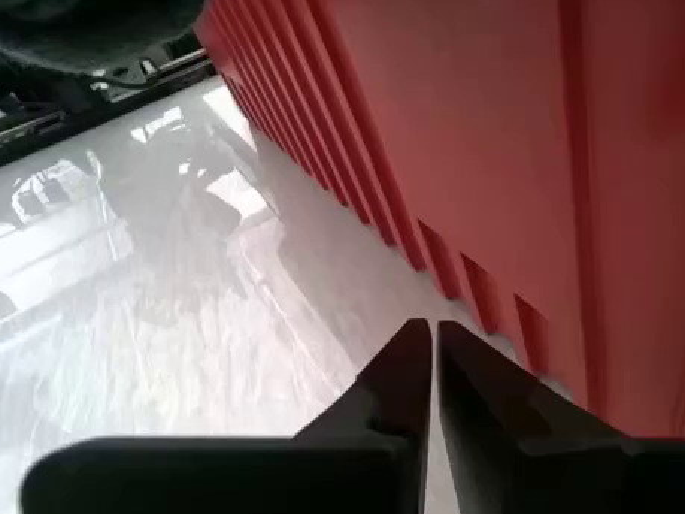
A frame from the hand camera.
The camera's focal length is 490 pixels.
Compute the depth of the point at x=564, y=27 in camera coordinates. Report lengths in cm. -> 8.2 centimetres
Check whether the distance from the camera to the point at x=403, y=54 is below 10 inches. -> yes
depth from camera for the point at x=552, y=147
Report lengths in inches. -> 4.1 inches
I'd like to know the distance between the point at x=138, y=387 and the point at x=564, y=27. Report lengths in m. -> 0.271 metres
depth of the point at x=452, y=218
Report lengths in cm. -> 18.2 centimetres
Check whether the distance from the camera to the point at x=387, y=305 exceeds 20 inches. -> no
